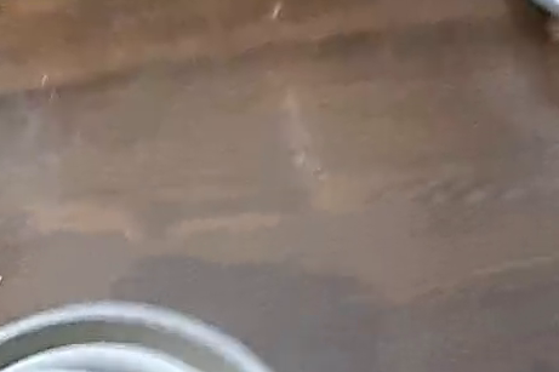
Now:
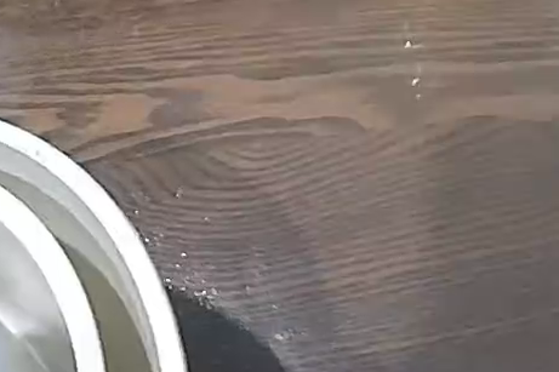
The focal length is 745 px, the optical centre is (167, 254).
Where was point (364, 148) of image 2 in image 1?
[127, 251]
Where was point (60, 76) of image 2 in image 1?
out of view
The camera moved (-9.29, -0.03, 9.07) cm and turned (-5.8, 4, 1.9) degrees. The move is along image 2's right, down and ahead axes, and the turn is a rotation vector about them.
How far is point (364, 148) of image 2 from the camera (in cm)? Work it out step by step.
In image 1: (127, 251)
Lens distortion: too large to triangulate
Estimated depth ≈ 20.4 cm
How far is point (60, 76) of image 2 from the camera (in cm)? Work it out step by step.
In image 1: out of view, so can't triangulate
Estimated depth ≈ 24.3 cm
